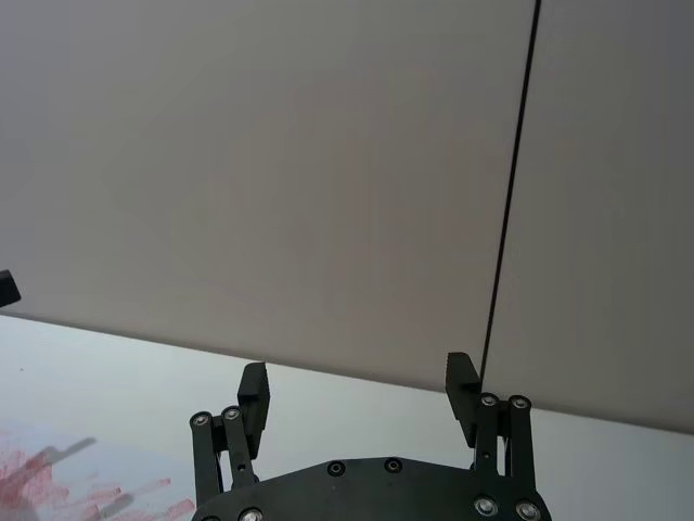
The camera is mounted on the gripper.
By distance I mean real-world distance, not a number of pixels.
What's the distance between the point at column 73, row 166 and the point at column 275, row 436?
421 mm

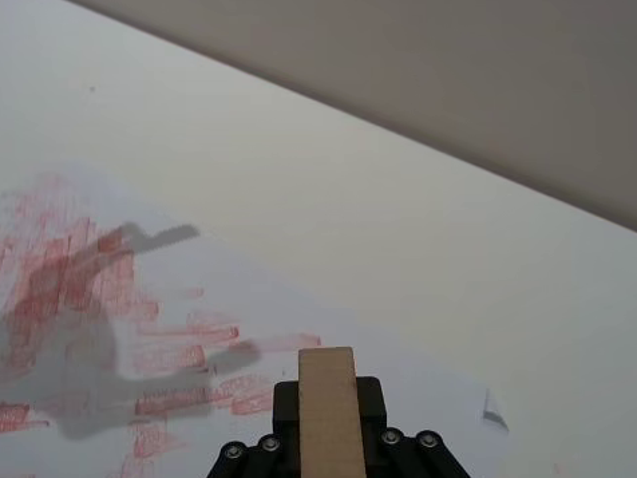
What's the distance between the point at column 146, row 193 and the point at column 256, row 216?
72 mm

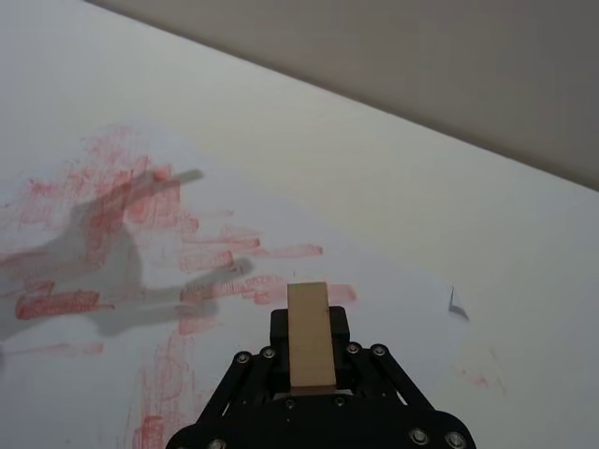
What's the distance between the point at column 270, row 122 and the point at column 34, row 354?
228 mm

